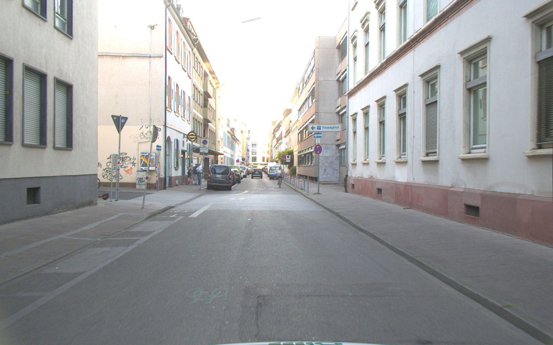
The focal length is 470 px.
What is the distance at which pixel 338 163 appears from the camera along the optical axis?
4623 cm

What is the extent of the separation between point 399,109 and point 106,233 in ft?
39.1

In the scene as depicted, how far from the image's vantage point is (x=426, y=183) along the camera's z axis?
49.5 feet

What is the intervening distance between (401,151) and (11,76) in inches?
528

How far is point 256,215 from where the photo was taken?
599 inches

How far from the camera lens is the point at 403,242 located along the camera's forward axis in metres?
9.64

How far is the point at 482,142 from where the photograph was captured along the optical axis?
1229cm

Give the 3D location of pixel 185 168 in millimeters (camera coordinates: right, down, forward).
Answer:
(-7729, -75, 37635)

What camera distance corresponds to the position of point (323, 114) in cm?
4631

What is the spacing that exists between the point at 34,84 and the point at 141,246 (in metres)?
6.60

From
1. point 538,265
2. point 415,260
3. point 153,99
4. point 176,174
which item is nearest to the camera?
point 538,265

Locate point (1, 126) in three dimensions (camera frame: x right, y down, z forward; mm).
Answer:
(-6791, -996, 11286)

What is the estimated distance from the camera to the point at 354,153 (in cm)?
2729

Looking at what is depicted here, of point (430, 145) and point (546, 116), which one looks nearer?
point (546, 116)

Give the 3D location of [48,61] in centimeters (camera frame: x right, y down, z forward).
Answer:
(-669, -296, 1340)

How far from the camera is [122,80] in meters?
29.2

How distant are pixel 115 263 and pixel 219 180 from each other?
2578 centimetres

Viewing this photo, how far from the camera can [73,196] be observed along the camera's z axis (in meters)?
15.2

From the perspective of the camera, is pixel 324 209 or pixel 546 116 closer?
pixel 546 116

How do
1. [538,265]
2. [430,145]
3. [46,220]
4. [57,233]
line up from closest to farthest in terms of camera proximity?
[538,265] < [57,233] < [46,220] < [430,145]

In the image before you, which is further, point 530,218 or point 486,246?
point 530,218

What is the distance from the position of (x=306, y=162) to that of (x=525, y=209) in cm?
4714

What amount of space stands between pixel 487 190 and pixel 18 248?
402 inches
